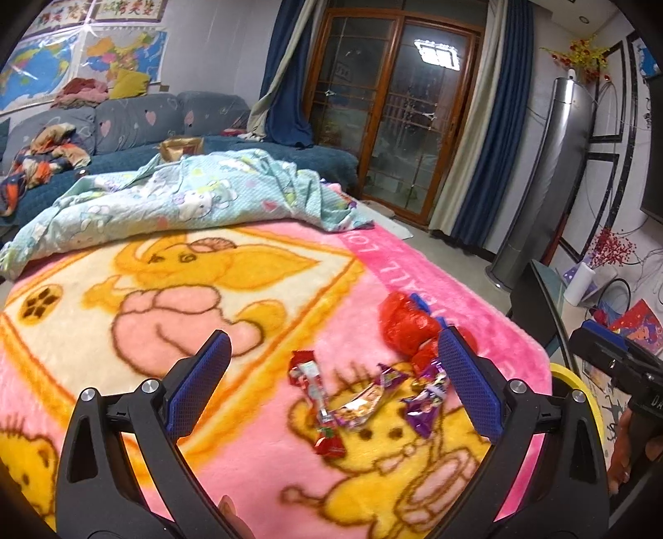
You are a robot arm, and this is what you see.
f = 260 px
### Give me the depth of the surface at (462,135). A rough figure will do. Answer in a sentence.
It's about 1.7 m away.

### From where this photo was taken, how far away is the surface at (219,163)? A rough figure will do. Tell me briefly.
0.5 m, roughly.

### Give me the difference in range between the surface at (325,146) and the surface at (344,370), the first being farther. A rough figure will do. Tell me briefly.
Approximately 2.4 m.

